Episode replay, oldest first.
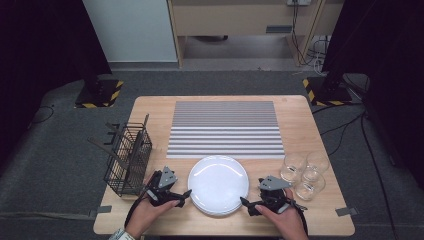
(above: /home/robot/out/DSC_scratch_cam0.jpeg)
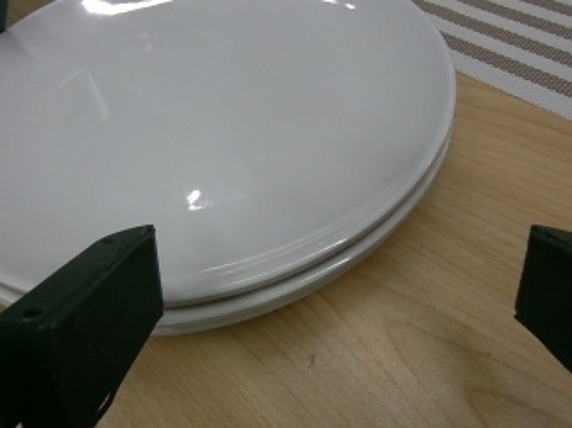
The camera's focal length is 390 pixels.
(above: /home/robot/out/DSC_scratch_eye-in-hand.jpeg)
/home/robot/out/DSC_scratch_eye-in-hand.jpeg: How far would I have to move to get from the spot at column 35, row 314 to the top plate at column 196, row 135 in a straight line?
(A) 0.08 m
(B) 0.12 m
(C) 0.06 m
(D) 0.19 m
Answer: B
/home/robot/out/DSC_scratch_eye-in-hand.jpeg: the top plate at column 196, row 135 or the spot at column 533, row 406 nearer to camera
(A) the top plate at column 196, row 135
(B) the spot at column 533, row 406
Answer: B
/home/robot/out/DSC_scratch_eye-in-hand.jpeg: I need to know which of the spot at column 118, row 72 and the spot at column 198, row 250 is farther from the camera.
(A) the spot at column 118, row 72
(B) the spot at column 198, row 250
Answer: A
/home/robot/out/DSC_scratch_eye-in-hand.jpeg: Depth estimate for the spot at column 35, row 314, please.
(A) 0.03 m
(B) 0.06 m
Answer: B
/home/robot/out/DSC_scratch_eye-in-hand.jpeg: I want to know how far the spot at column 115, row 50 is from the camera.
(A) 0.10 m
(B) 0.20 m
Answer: B
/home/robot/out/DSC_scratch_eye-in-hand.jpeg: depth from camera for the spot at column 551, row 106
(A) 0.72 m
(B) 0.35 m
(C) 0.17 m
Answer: C
